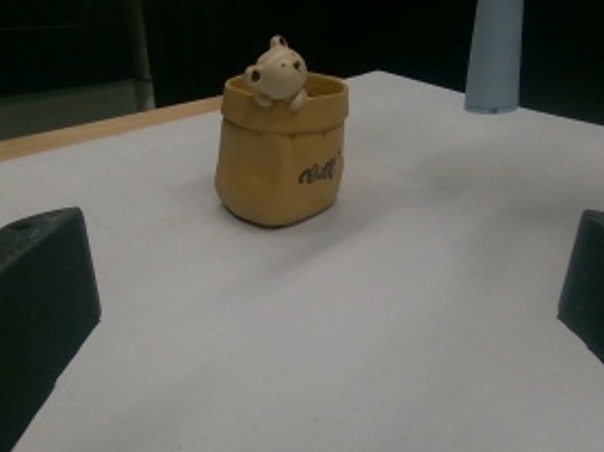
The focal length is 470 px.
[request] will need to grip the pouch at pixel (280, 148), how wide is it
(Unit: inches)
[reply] 2.9 in
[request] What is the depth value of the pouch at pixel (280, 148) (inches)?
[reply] 10.4 in
